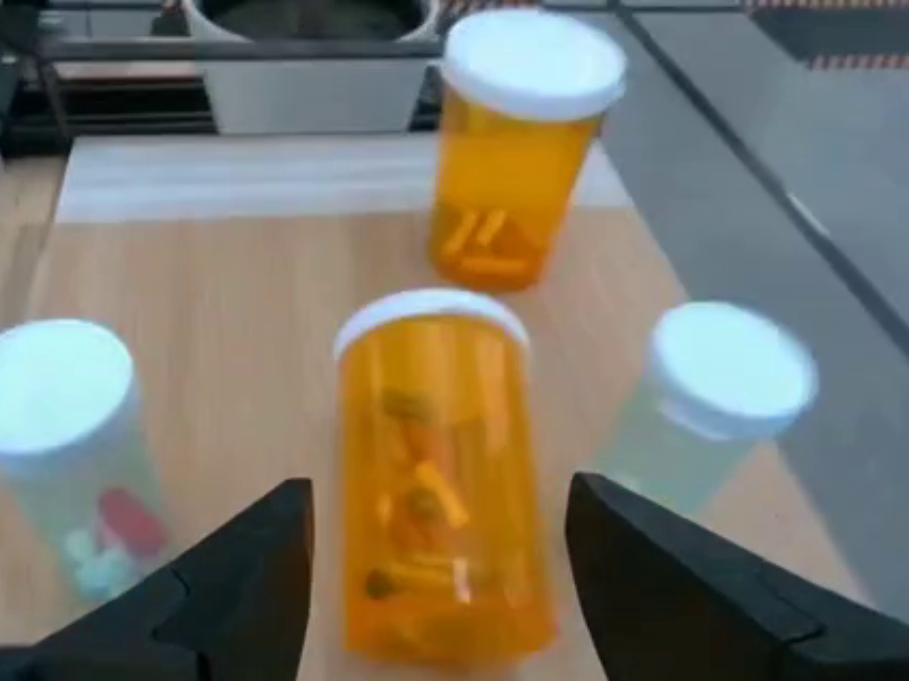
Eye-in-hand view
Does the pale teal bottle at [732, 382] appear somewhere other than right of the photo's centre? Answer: no
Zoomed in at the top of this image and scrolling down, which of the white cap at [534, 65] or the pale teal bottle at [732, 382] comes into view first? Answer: the white cap
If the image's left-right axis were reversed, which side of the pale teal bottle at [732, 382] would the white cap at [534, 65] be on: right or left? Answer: right
